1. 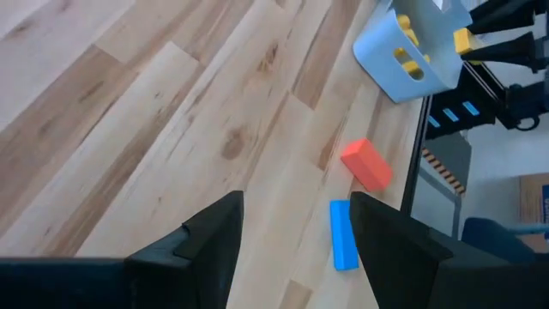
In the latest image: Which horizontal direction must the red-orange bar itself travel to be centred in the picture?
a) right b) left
b) left

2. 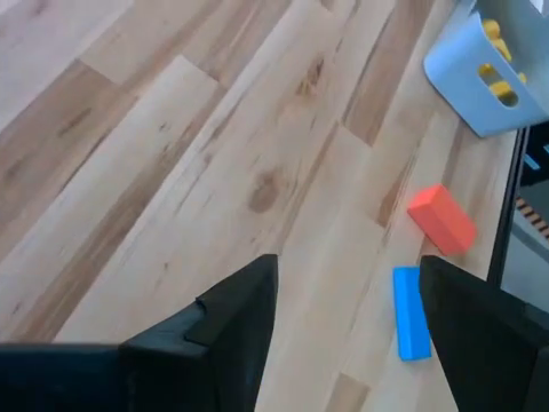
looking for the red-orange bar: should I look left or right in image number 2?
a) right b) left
a) right

